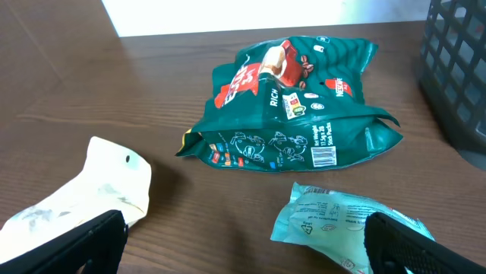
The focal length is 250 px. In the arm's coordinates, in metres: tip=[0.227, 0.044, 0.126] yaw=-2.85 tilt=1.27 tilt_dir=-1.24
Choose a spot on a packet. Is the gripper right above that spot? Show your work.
Packet: at (287, 121)
Where the gripper would land: below the picture
Error right in the picture ~ 0.033 m
Error up in the picture ~ 0.133 m
Picture right, in the arm's axes = (cos(yaw), sin(yaw)) = (cos(-2.85), sin(-2.85)) = (-0.958, -0.287)
Picture up, in the arm's axes = (-sin(yaw), cos(yaw)) = (0.287, -0.958)
Move = error right * picture right + error up * picture up = 0.033 * (-0.958, -0.287) + 0.133 * (0.287, -0.958) = (0.007, -0.137) m
New position = tip + move = (0.227, 0.044) + (0.007, -0.137) = (0.234, -0.093) m
Distance to move = sqrt(0.007**2 + (-0.137)**2) = 0.137 m
Lined up (within 0.02 m)? 0.137 >= 0.02, so no
